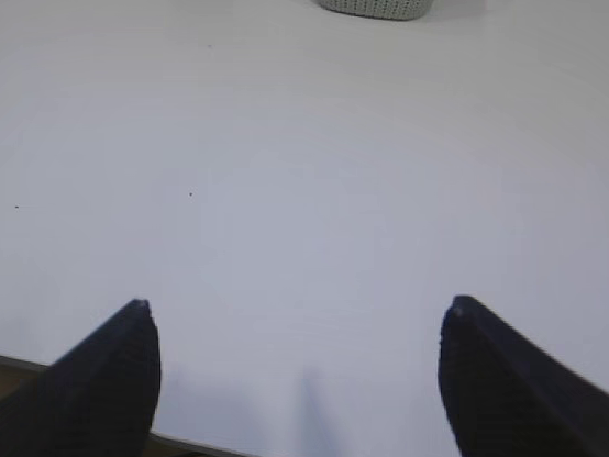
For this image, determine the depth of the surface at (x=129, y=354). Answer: 99 millimetres
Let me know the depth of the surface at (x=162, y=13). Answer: 531 millimetres
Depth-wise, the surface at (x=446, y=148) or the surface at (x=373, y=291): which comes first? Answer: the surface at (x=373, y=291)
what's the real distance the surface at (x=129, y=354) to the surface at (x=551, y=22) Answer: 596 millimetres
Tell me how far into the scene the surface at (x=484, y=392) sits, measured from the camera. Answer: 98 millimetres
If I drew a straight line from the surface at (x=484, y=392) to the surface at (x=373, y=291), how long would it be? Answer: 269 millimetres
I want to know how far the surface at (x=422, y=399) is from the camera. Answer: 328 millimetres
